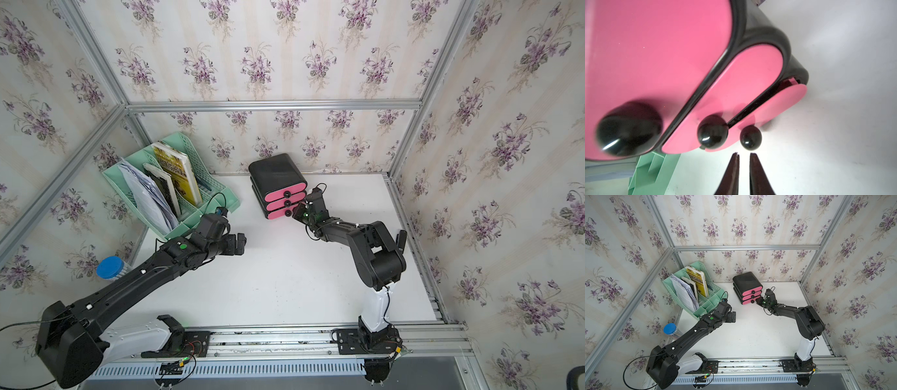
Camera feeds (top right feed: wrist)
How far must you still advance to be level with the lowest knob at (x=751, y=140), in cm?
3.1 cm.
